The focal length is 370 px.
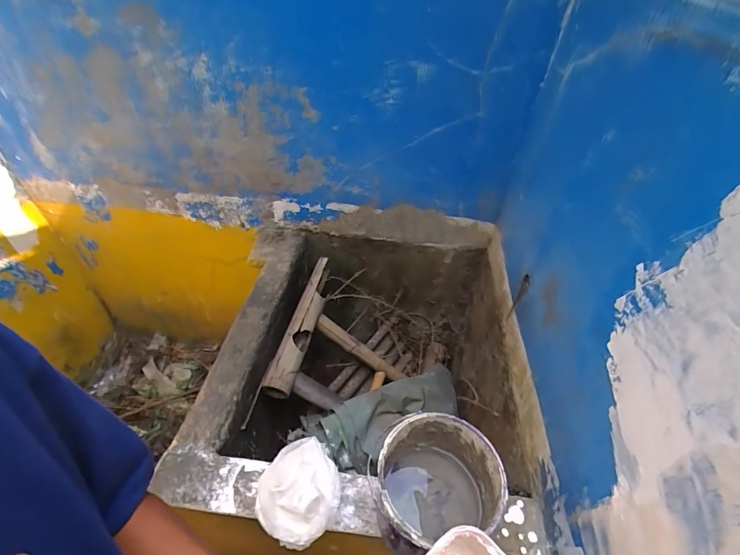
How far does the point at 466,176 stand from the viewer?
4.337 feet

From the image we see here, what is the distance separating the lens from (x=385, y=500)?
518mm

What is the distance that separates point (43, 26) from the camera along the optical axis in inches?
26.61

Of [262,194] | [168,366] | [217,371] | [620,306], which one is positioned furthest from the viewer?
[168,366]

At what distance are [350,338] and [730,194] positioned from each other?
0.960 meters

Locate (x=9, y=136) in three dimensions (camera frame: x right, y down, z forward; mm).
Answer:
(-839, -327, 856)

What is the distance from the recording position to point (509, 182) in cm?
132.2

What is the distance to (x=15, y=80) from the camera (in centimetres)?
76.1

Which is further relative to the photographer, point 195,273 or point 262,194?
point 195,273

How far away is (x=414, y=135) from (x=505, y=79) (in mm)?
320

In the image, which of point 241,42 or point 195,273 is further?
point 195,273

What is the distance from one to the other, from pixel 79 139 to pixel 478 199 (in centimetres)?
118.5

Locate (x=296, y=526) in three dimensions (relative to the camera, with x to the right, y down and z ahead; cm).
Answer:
(-12.2, 41.6, 61.5)

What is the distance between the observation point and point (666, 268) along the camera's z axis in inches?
18.48

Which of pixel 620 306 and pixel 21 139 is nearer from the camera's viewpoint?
pixel 620 306

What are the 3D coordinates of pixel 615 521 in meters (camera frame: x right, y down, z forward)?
(0.329, 0.328, 0.494)

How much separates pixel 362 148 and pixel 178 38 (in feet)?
1.727

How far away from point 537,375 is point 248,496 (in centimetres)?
61.6

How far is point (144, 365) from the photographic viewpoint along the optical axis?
4.577 feet

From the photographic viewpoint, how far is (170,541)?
0.322 meters

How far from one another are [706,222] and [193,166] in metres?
0.960

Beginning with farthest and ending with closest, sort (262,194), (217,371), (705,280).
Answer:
(262,194)
(217,371)
(705,280)

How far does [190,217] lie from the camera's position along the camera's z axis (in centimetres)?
106.8
